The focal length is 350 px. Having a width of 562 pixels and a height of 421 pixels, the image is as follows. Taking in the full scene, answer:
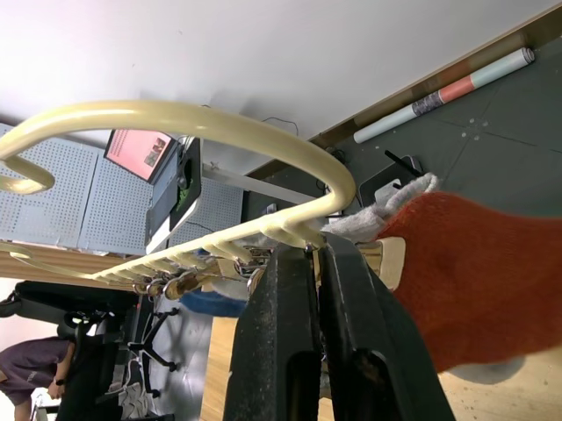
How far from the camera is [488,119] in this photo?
0.972 meters

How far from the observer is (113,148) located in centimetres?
121.4

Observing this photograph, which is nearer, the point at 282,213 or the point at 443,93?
the point at 282,213

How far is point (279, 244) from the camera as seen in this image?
88 mm

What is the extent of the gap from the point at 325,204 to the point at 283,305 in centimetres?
2.7

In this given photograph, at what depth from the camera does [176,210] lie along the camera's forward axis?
102.3 cm

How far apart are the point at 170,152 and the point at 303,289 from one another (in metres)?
1.179

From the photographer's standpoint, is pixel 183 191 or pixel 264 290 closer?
pixel 264 290

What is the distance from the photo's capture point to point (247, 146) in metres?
0.066

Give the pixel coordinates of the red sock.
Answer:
[492, 272]

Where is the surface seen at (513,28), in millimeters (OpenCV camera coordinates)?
(643, -498, 938)

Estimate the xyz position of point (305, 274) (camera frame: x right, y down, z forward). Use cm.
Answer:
(0.5, 1.5, 7.5)

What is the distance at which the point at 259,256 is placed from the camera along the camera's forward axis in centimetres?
10.4

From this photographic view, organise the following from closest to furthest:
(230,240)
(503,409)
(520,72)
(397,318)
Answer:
(397,318), (230,240), (503,409), (520,72)

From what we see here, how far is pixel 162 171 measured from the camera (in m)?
1.220

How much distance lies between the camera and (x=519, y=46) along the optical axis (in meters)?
0.939

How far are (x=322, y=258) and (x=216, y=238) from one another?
36mm

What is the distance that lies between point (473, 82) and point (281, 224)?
1.150m
